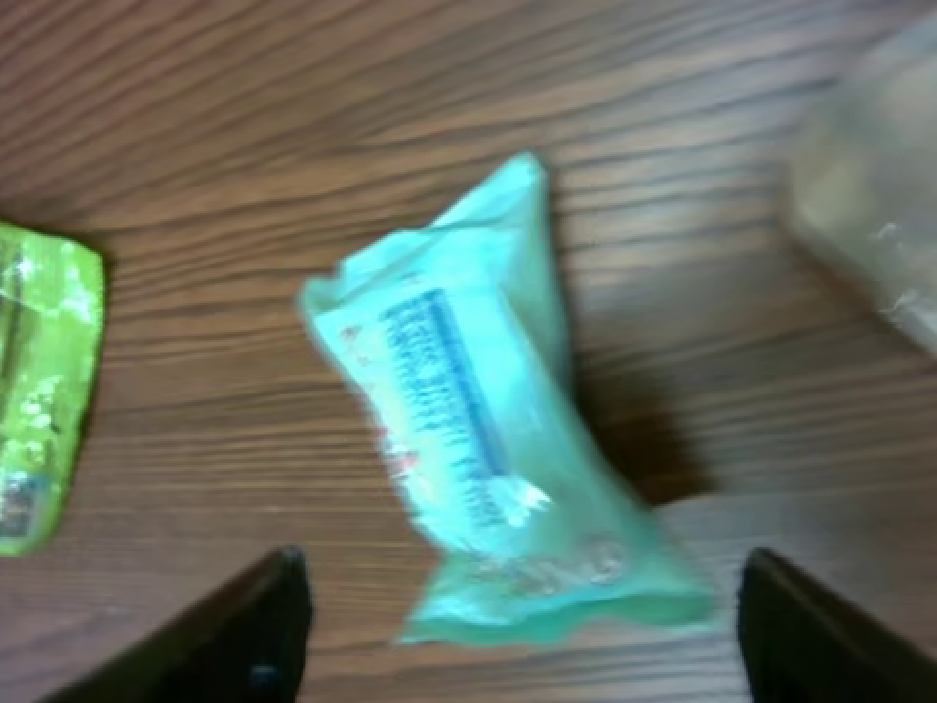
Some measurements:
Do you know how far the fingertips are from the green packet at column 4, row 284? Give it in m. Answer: 0.238 m
